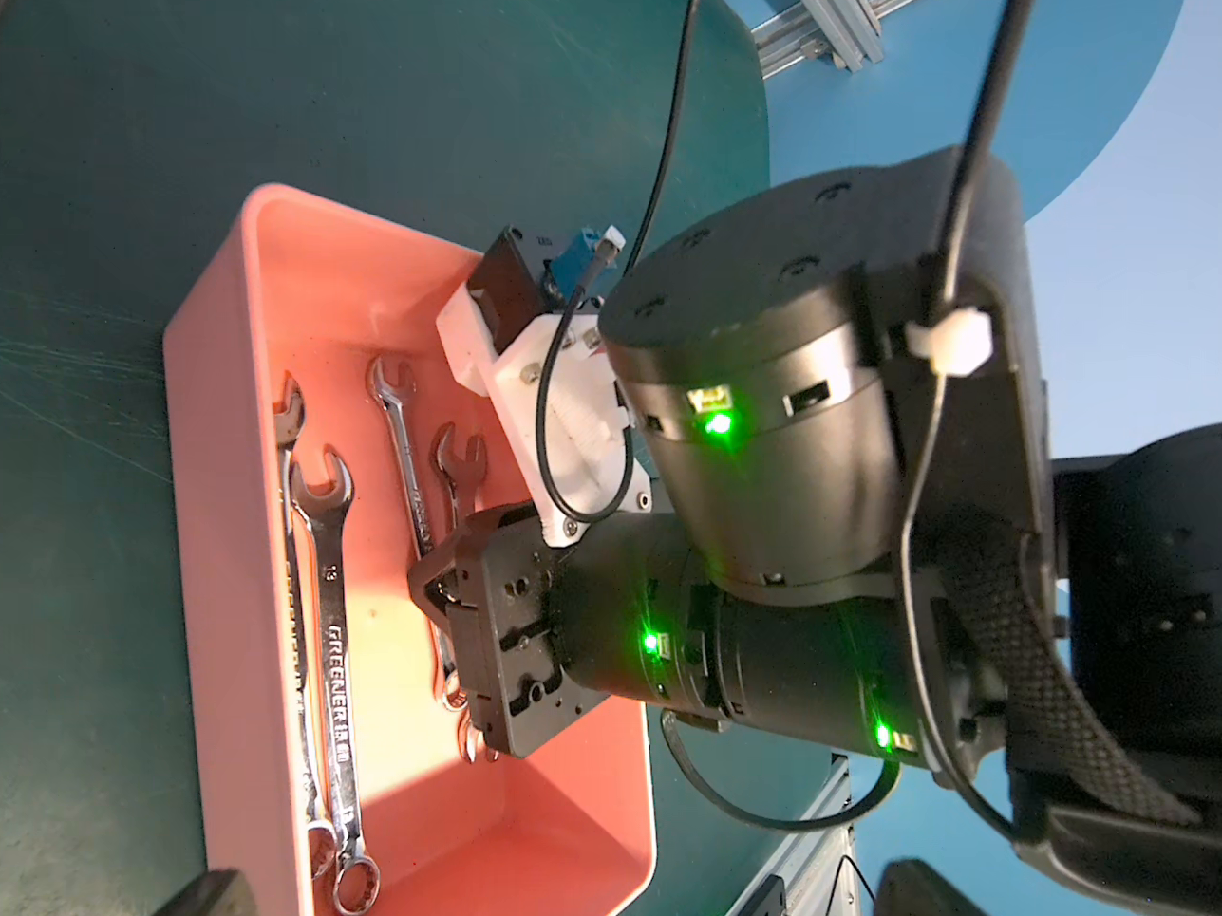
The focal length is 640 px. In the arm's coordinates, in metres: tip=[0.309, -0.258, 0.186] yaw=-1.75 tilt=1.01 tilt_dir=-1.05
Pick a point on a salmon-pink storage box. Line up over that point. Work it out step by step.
Salmon-pink storage box: pixel (514, 850)
Spot straight below the gripper: (270, 736)
Error right in the image ≈ 0.141 m
Error up in the image ≈ -0.082 m
Image right, in the arm's axes = (cos(yaw), sin(yaw)) = (cos(-1.75), sin(-1.75)) = (-0.178, -0.984)
Image up, in the arm's axes = (-sin(yaw), cos(yaw)) = (0.984, -0.178)
Move = error right × image right + error up × image up = 0.141 × (-0.178, -0.984) + (-0.082) × (0.984, -0.178) = (-0.106, -0.124) m
Target = tip + move = (0.309, -0.258) + (-0.106, -0.124) = (0.203, -0.382) m
Length of the move = √((-0.106)² + (-0.124)²) = 0.163 m
Lined up before moving (within 0.02 m)? 0.163 ≥ 0.02, so no
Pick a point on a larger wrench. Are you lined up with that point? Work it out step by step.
Larger wrench: pixel (393, 395)
Spot straight below the gripper: (270, 736)
Error right in the image ≈ 0.082 m
Error up in the image ≈ 0.106 m
Image right, in the arm's axes = (cos(yaw), sin(yaw)) = (cos(-1.75), sin(-1.75)) = (-0.178, -0.984)
Image up, in the arm's axes = (-sin(yaw), cos(yaw)) = (0.984, -0.178)
Move = error right × image right + error up × image up = 0.082 × (-0.178, -0.984) + 0.106 × (0.984, -0.178) = (0.090, -0.100) m
Target = tip + move = (0.309, -0.258) + (0.090, -0.100) = (0.399, -0.358) m
Length of the move = √(0.090² + (-0.100)²) = 0.135 m
Lined up (within 0.02 m)? 0.135 ≥ 0.02, so no
